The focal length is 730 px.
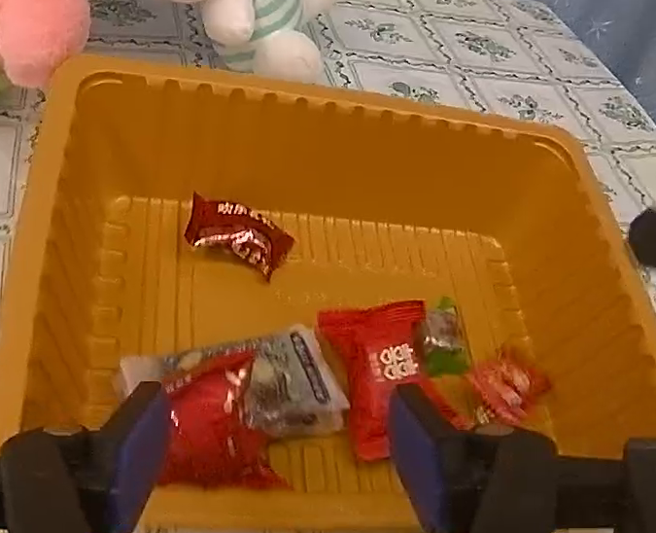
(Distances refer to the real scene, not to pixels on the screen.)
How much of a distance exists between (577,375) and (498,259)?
0.088 metres

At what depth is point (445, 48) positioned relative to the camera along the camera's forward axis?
0.556 meters

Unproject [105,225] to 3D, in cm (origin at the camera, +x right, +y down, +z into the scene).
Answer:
(-10.5, -1.9, 33.1)

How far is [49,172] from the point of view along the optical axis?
0.854 ft

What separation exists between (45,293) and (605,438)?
24.3 cm

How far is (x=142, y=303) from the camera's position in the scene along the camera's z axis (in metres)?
0.311

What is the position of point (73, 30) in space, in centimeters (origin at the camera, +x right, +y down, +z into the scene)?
(-11.5, -10.6, 30.2)

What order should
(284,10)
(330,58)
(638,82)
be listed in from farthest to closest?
(638,82)
(330,58)
(284,10)

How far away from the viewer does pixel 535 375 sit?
329mm

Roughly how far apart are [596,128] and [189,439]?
0.434m

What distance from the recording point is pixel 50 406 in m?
0.228

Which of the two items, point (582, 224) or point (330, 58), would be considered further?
point (330, 58)

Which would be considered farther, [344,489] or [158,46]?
[158,46]

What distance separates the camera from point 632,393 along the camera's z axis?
29.9 cm

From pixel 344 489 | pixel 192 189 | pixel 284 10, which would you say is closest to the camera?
pixel 344 489

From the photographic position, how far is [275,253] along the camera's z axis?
0.342 meters

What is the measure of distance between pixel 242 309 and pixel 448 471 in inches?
9.13

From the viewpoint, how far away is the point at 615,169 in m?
0.499

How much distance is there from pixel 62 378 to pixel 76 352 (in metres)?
0.022

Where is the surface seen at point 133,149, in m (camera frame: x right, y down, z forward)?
(-0.092, -0.055, 0.331)

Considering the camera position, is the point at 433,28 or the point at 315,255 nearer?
the point at 315,255

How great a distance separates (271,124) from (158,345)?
11.6 cm

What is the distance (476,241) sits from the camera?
397 millimetres
